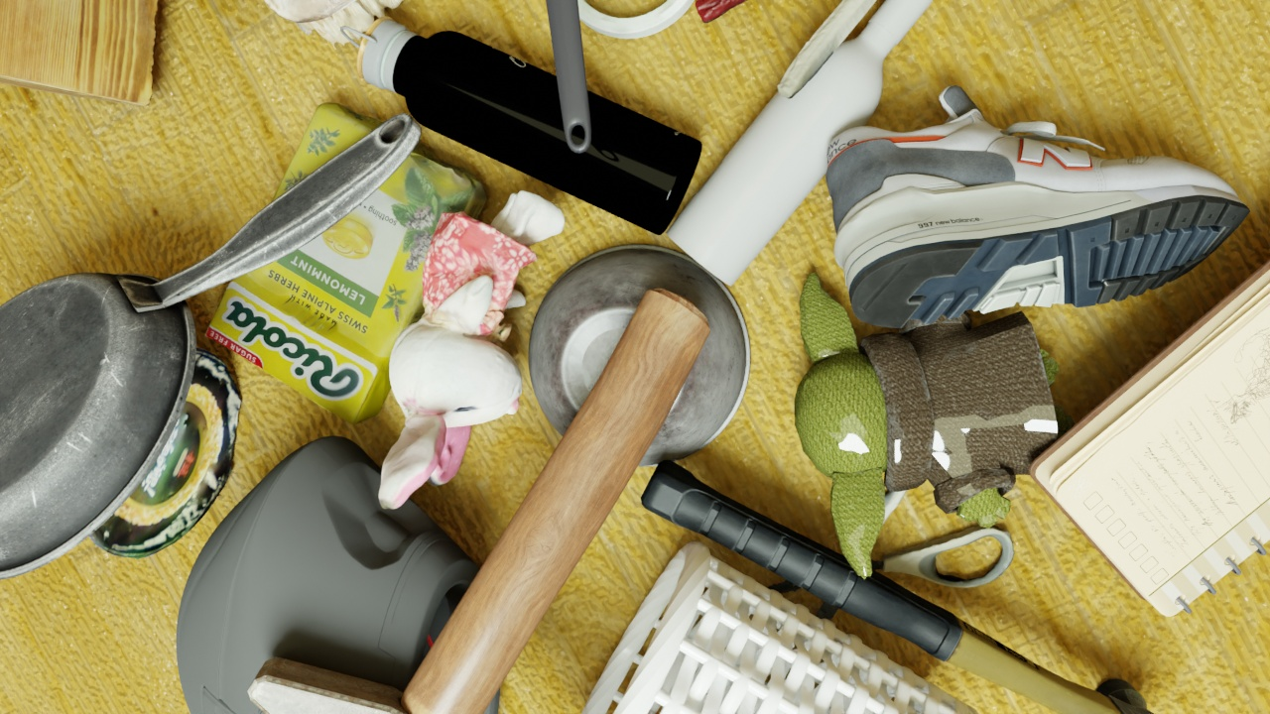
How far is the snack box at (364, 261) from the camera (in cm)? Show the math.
Edges: (421, 152), (299, 393)
True size across the view ≈ 17.6 cm
Size in the image = √((421 - 299)² + (393 - 152)²) = 270 px
Focal length ≈ 910 px
Depth = focal length · true size / size in the image = 910 · 17.6 / 270 = 59.3 cm
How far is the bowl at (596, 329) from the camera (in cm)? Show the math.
Edges: (528, 355), (749, 355)
True size across the view ≈ 13.6 cm
Size in the image = 749 - 528 = 221 px
Depth = focal length · true size / size in the image = 910 · 13.6 / 221 = 56.0 cm
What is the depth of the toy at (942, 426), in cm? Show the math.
Edges: (809, 274), (994, 523)
True size across the view ≈ 17.9 cm
Size in the image = √((994 - 809)² + (523 - 274)²) = 310 px
Depth = focal length · true size / size in the image = 910 · 17.9 / 310 = 52.5 cm
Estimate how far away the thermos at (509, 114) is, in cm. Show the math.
Edges: (363, 45), (687, 191)
True size across the view ≈ 21.6 cm
Size in the image = √((687 - 363)² + (191 - 45)²) = 355 px
Depth = focal length · true size / size in the image = 910 · 21.6 / 355 = 55.4 cm
